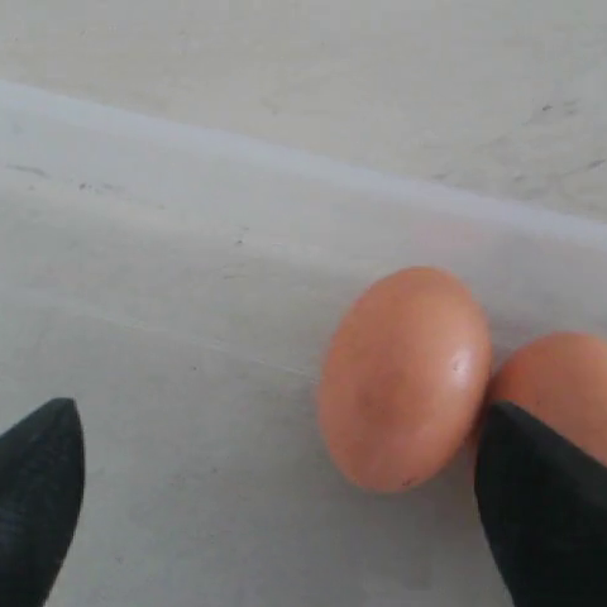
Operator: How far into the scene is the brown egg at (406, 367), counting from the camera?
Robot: 15.5 cm
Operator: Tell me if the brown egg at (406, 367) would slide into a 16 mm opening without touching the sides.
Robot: no
